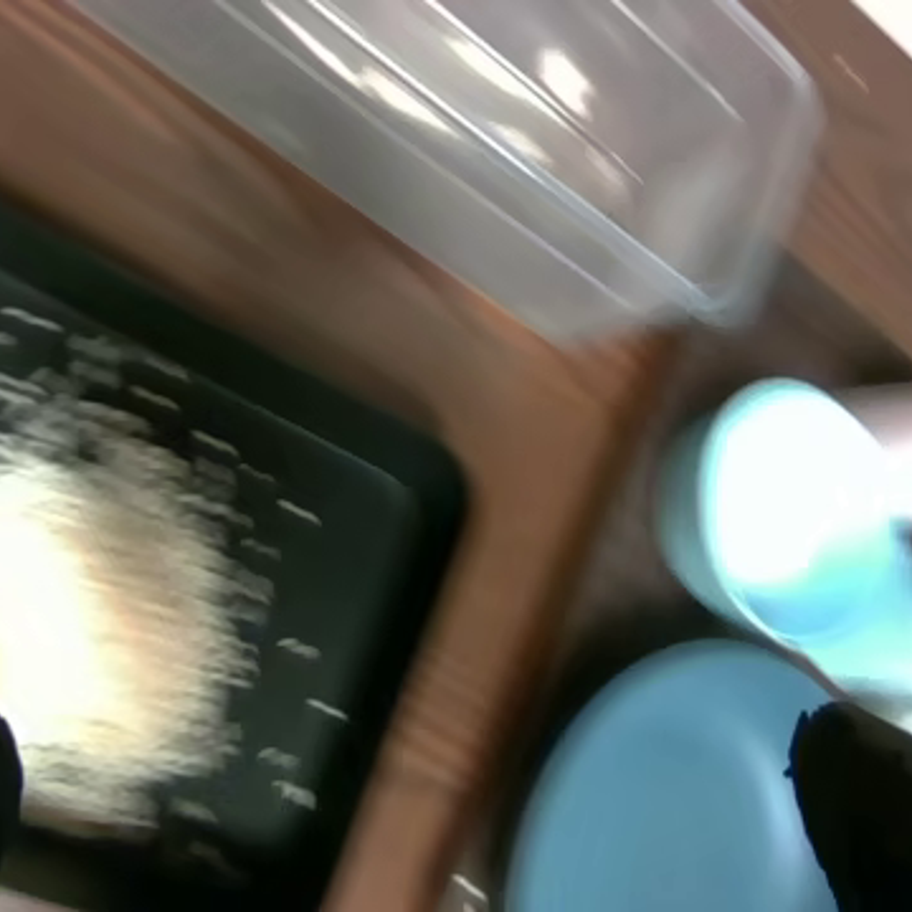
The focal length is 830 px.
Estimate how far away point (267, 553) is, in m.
0.32
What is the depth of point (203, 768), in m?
0.30
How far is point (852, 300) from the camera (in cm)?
48.1
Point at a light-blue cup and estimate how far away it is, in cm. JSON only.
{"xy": [776, 530], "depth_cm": 40.6}
